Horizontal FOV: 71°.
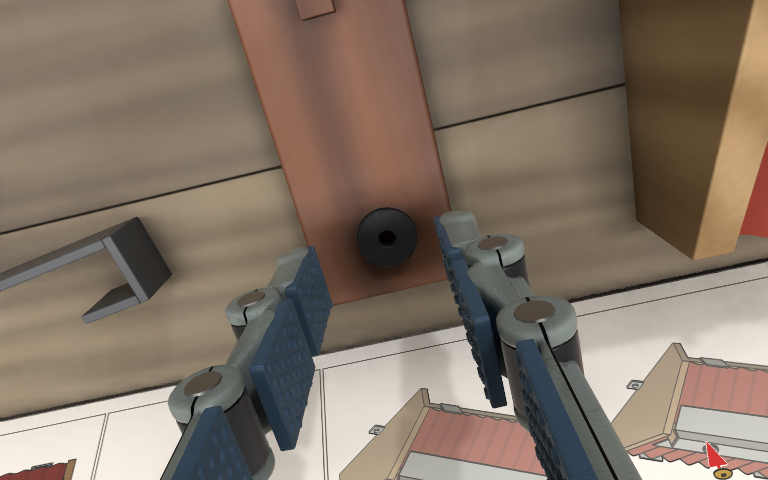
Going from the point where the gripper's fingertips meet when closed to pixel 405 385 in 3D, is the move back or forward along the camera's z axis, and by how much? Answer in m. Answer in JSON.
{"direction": "forward", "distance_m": 0.053}

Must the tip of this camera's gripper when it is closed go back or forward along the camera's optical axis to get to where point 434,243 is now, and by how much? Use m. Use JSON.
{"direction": "forward", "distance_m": 0.047}

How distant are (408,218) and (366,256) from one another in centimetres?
2.3

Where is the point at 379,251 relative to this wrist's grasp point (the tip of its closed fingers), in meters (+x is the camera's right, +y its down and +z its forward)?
(-0.001, -0.011, 0.044)

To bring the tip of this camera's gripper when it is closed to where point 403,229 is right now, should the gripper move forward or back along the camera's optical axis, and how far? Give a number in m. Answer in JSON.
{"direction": "forward", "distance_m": 0.040}

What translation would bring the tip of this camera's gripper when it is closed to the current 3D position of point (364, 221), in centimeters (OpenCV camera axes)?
(-0.7, -2.2, 3.9)

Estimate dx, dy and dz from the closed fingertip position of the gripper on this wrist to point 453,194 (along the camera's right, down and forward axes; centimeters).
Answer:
(2.9, -3.4, 5.0)

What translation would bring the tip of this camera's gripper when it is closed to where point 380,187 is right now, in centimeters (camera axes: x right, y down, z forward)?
(-0.1, -3.6, 3.9)

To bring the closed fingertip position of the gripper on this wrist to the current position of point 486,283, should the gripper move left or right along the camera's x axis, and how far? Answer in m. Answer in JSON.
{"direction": "right", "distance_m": 0.025}

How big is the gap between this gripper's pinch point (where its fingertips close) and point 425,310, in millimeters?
73

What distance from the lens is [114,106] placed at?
0.681 feet

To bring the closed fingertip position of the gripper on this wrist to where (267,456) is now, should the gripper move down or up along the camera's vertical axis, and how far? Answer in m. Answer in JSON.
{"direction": "down", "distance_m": 0.034}

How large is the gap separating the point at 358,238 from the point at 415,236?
0.074ft

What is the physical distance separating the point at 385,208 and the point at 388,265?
0.023m

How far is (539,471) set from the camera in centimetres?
19.2

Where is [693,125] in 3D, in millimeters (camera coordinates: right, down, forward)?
(94, -35, 162)

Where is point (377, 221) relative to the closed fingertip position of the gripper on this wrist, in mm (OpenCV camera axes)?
(-2, -22, 39)

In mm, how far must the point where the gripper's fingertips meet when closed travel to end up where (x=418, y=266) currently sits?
53

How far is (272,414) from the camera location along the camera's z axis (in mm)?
123

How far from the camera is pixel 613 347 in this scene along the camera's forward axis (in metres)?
0.215
